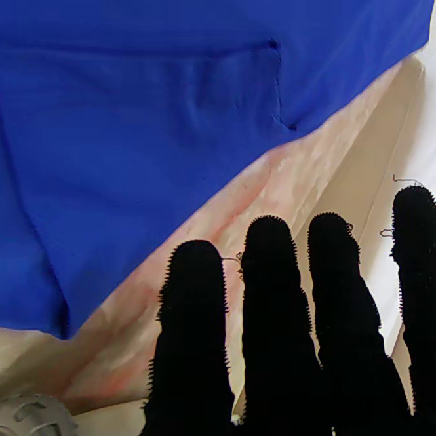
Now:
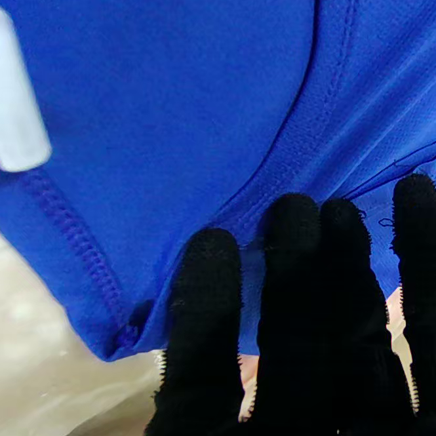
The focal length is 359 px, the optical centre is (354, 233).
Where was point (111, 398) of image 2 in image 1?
[4, 359]
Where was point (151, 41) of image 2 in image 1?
out of view
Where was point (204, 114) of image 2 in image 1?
out of view
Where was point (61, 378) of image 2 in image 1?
out of view
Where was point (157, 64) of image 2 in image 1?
out of view
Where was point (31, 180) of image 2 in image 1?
out of view
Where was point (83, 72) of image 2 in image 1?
out of view
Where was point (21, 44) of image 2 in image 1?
out of view
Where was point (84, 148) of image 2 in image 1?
out of view
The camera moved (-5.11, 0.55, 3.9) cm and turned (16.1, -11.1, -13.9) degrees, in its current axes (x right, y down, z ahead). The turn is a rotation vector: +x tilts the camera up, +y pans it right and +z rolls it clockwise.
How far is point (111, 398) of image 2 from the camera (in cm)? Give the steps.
Same point in image 1: (4, 359)
Lens distortion: too large to triangulate
Estimated depth ≈ 13.5 cm
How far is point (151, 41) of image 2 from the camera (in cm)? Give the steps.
Same point in image 1: out of view, so can't triangulate
Estimated depth ≈ 7.2 cm
